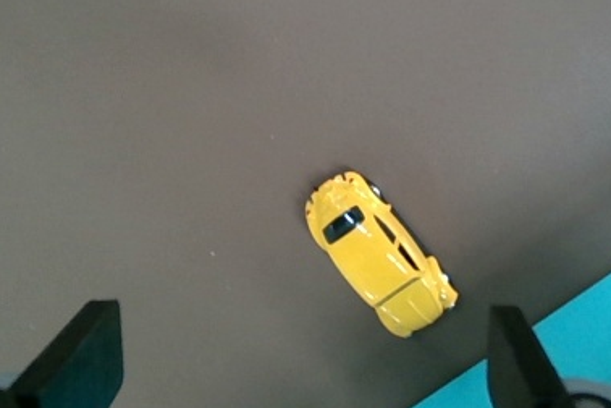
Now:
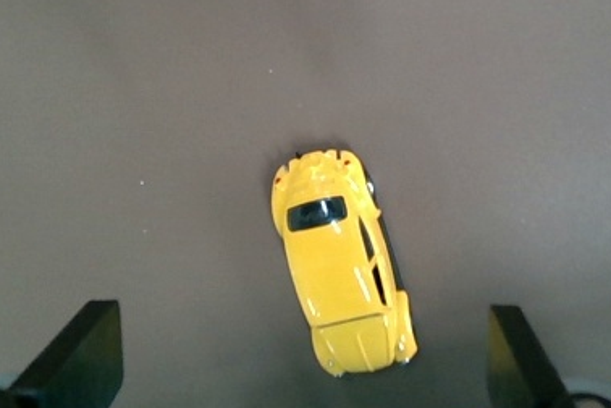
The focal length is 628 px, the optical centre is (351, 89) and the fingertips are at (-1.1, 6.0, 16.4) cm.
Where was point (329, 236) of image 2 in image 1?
[359, 237]
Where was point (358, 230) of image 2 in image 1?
[377, 225]
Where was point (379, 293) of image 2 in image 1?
[410, 264]
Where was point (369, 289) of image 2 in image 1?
[402, 264]
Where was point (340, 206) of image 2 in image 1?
[358, 213]
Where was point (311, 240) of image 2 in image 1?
[347, 245]
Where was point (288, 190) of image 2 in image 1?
[318, 216]
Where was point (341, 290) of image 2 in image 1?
[383, 272]
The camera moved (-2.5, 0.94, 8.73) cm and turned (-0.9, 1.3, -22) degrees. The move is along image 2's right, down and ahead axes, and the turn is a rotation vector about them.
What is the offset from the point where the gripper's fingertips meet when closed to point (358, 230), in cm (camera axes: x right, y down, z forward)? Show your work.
In image 1: (377, 225)
Lens distortion: small
With the camera's turn undone = (377, 225) rotated by (0.9, -1.3, 22) degrees = (312, 212)
Shift in x = 312 - 358 = -46 px
Pixels from centre = 312 - 351 = -39 px
Depth = (focal length · move right - pixels from centre · move ahead) / shift = (628 · (-2.5) - (-39) · 8.73) / (-46) = (-1570 - (-340.47)) / (-46) = -1229.53 / (-46) = 26.7 cm
Right of the camera = (x - centre x) · depth / focal length = (358 - 351) · 26.7 / 628 = 0.3 cm
Down from the camera = (y - centre y) · depth / focal length = (230 - 89) · 26.7 / 628 = 6.0 cm
Offset = (right, down, depth) - fingertips = (0.3, 6.0, 26.7) - (-1.1, 6.0, 16.4) = (1.4, 0.0, 10.3) cm
Would closing now pinch that exact spot? no
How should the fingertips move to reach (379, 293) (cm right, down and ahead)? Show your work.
In image 1: (410, 264)
Lens distortion: small
With the camera's turn undone = (410, 264) rotated by (0.9, -1.3, 22) degrees = (328, 260)
Shift in x = 328 - 379 = -51 px
Pixels from centre = 328 - 351 = -23 px
Depth = (focal length · move right - pixels from centre · move ahead) / shift = (628 · (-2.5) - (-23) · 8.73) / (-51) = (-1570 - (-200.79)) / (-51) = -1369.21 / (-51) = 26.8 cm
Right of the camera = (x - centre x) · depth / focal length = (379 - 351) · 26.8 / 628 = 1.2 cm
Down from the camera = (y - centre y) · depth / focal length = (293 - 89) · 26.8 / 628 = 8.7 cm
Offset = (right, down, depth) - fingertips = (1.2, 8.7, 26.8) - (-1.1, 6.0, 16.4) = (2.3, 2.7, 10.4) cm
Would closing now pinch that exact spot? no
